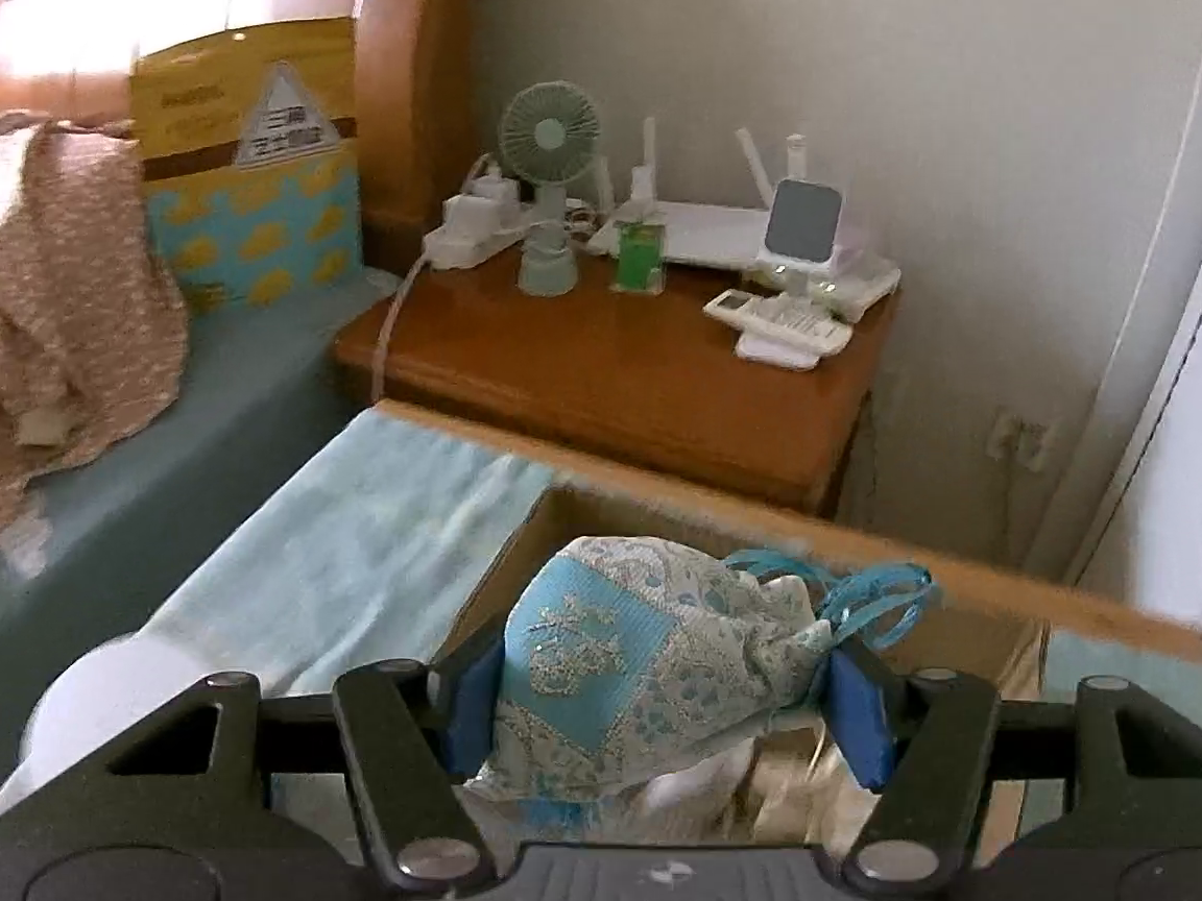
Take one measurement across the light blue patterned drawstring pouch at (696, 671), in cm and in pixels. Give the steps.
Actual size ≈ 3.9 cm
Endpoints: (631, 538), (732, 745)
Apparent size = √((732 − 631)² + (745 − 538)²) = 230 px
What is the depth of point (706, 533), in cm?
33.6
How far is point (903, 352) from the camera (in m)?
0.926
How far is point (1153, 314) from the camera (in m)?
0.748
